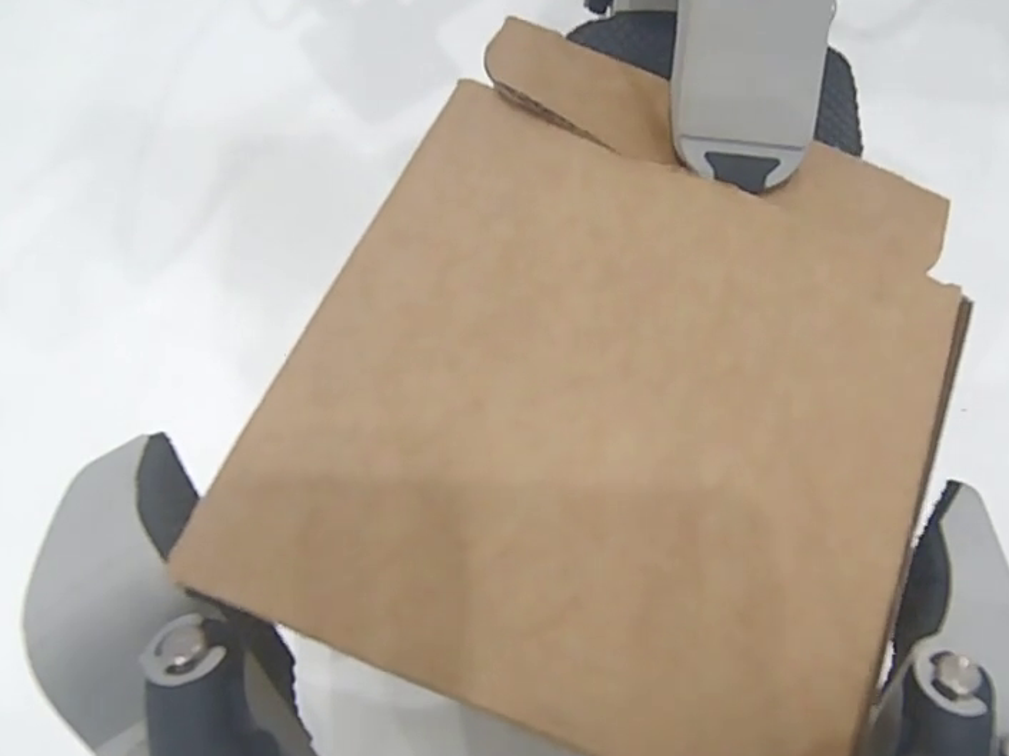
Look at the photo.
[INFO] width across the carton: 87 millimeters.
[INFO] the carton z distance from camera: 90 millimeters.
